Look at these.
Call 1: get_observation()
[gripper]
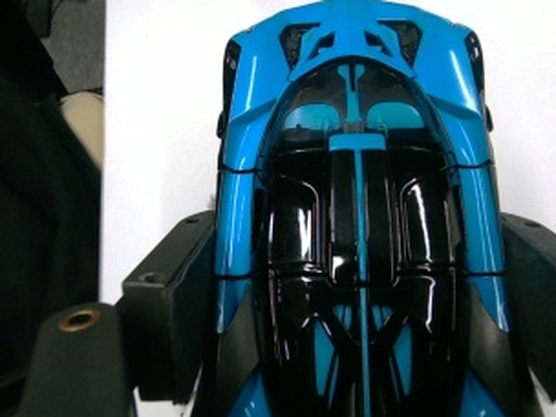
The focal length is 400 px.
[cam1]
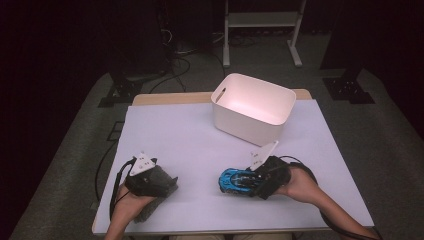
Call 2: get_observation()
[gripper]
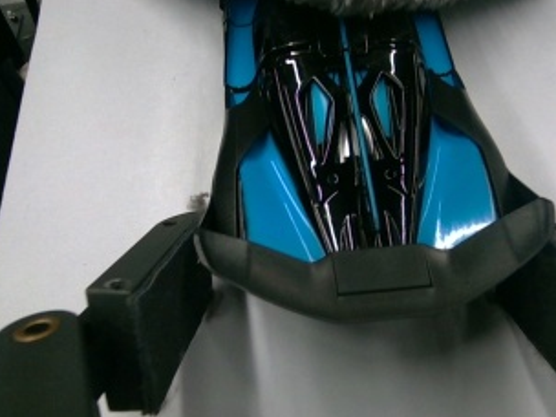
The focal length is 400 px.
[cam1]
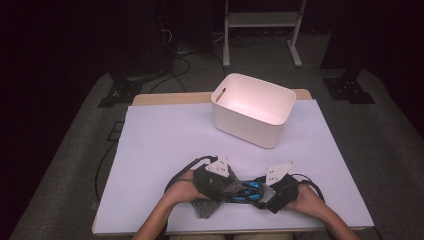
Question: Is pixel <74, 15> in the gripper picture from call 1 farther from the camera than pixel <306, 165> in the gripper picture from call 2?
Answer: Yes

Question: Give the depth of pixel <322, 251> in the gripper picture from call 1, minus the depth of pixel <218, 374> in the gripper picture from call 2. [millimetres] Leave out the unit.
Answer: -20

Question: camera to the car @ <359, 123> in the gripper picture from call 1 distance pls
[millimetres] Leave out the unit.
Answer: 82

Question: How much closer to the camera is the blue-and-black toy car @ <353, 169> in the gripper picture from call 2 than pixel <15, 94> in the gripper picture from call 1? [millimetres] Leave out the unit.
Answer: 238

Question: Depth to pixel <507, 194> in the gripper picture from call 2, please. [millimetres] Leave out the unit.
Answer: 74

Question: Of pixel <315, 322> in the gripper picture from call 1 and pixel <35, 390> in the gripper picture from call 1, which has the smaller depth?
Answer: pixel <35, 390> in the gripper picture from call 1

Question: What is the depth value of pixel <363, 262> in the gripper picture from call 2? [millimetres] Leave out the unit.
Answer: 64

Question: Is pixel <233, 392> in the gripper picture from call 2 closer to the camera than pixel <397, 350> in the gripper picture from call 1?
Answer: No

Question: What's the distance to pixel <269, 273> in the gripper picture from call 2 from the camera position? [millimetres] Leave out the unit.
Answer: 65

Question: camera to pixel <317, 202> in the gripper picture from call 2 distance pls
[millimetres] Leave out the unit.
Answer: 75

